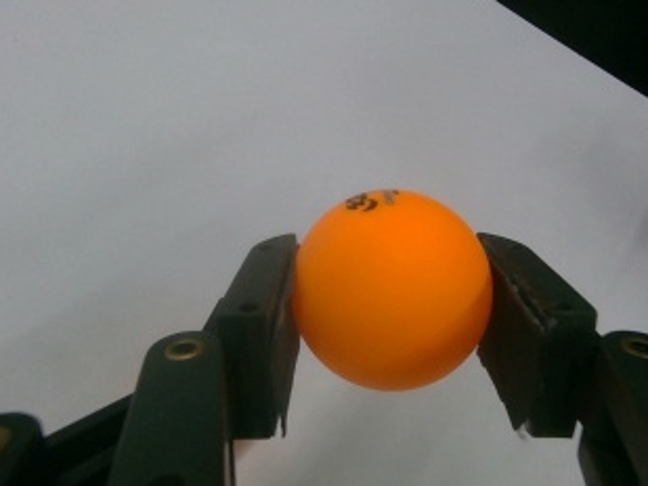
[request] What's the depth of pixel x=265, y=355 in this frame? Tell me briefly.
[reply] 7.1 cm, roughly.
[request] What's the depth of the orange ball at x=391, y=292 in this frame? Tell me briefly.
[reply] 6.6 cm, roughly.
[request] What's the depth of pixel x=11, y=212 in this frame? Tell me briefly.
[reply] 20.6 cm, roughly.
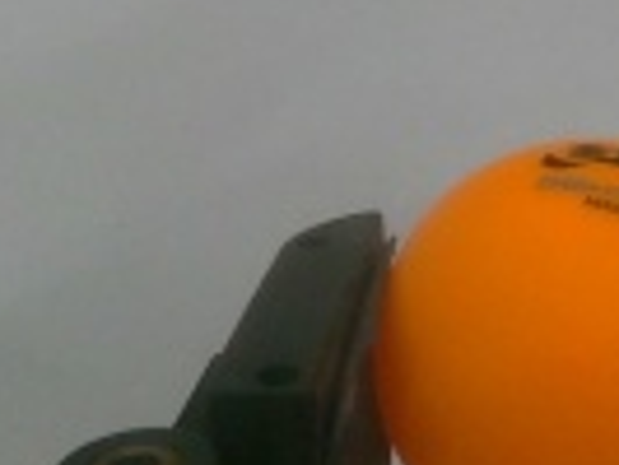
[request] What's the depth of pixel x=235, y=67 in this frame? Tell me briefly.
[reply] 21.6 cm, roughly.
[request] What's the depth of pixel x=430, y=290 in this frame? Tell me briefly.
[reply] 8.3 cm, roughly.
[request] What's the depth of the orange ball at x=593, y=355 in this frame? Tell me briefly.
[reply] 7.0 cm, roughly.
